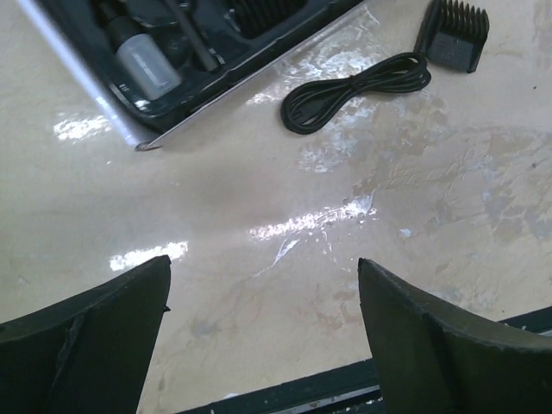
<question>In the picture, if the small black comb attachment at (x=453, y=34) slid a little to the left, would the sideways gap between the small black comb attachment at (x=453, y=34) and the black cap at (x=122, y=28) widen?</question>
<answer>no</answer>
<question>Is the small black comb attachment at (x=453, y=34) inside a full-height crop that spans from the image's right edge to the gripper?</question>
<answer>yes</answer>
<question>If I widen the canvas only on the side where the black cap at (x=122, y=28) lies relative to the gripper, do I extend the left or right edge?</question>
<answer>left</answer>
